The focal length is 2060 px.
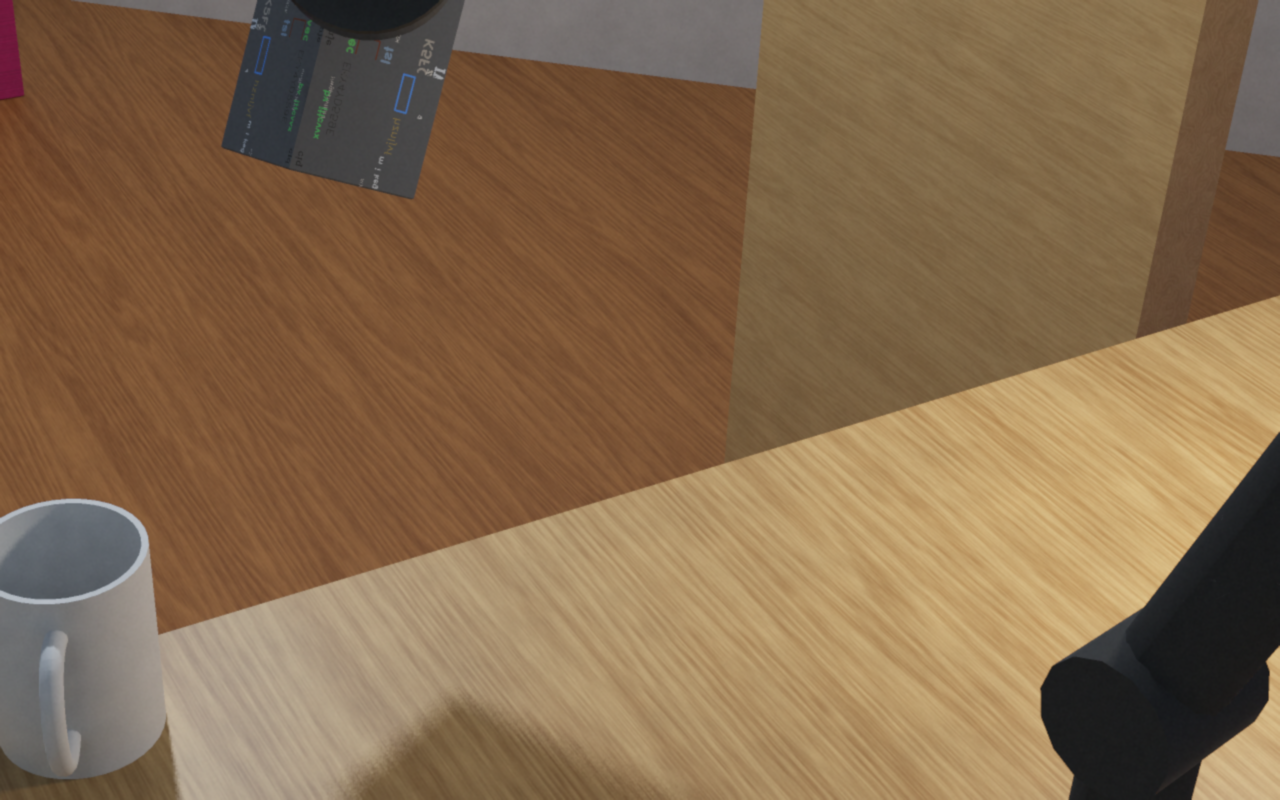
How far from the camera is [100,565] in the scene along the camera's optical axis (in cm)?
95.3

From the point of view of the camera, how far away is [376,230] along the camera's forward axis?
3303 millimetres

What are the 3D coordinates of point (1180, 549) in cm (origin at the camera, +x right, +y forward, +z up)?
(29.2, 111.4, -8.1)

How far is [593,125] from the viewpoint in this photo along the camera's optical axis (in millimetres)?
3665

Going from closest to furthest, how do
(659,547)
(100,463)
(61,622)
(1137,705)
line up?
(1137,705) → (61,622) → (659,547) → (100,463)

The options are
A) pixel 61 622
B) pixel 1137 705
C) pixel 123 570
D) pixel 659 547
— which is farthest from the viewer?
pixel 659 547

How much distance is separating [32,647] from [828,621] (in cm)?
39.2

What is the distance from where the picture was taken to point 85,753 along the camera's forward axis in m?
0.92

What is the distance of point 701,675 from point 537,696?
0.268ft

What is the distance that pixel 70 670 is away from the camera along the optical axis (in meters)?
0.90

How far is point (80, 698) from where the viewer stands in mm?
904

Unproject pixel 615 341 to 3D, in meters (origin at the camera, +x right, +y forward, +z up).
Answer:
(-0.036, 3.054, 0.087)

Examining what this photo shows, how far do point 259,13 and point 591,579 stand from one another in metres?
0.33

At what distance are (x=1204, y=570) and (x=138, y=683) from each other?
1.590ft

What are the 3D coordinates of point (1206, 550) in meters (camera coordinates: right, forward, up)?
(0.184, 0.671, -0.049)

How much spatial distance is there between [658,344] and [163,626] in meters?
0.91

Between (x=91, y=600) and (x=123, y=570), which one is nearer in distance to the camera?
(x=91, y=600)

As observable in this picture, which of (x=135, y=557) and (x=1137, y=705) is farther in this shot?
(x=135, y=557)

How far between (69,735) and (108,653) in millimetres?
44

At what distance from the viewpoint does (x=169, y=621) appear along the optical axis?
2468 millimetres

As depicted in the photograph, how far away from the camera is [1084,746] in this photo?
726mm

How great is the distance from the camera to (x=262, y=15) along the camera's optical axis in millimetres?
969

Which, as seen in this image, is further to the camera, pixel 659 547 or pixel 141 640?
pixel 659 547
